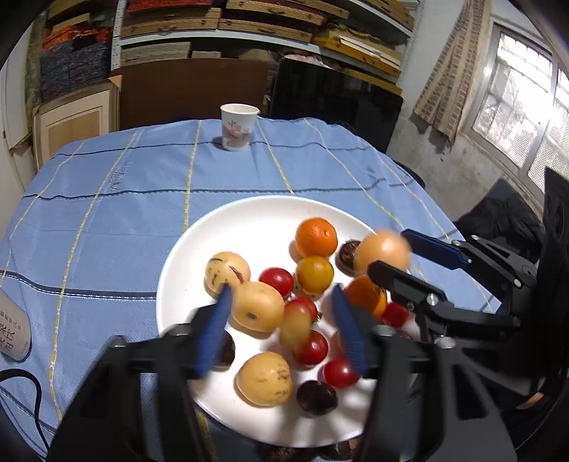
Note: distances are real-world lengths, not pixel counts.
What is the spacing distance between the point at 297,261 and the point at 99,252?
0.24 m

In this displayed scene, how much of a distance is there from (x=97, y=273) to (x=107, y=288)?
0.083 feet

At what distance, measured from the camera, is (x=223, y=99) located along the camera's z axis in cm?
101.2

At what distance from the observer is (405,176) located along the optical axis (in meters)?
0.47

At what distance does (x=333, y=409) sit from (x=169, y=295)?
0.15m

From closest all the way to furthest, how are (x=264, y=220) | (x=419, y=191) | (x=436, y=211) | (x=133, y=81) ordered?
1. (x=264, y=220)
2. (x=436, y=211)
3. (x=419, y=191)
4. (x=133, y=81)

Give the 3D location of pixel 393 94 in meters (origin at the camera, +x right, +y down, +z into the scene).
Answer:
(0.818, -1.021, 1.199)

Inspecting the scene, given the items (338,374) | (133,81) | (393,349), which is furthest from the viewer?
(133,81)

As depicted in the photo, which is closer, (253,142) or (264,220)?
(264,220)

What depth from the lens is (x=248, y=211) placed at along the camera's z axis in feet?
0.80

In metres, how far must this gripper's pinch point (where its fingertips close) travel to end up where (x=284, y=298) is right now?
0.06

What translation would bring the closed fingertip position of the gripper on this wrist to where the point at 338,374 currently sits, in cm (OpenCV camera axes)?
(4.4, 7.3, 0.9)

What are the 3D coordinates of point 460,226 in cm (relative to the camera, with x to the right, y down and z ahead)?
(103.5, -4.7, 94.9)

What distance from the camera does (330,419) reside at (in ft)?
0.41

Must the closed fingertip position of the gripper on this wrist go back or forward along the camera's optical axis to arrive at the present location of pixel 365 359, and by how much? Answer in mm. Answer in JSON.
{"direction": "back", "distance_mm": 67}

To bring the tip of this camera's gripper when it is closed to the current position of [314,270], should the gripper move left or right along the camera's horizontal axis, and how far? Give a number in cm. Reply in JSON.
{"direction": "right", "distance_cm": 3.0}

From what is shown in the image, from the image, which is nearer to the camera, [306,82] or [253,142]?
[253,142]

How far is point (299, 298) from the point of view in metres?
0.18

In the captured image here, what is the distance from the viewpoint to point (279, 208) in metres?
0.26

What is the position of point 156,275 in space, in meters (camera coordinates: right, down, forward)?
(-0.128, 0.042, 0.195)

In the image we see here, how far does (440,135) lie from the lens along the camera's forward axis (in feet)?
3.68

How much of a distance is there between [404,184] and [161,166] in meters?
0.51

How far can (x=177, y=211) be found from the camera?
262 millimetres

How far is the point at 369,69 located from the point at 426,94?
449mm

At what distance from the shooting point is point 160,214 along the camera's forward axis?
25.2 cm

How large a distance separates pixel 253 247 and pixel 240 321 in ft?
0.30
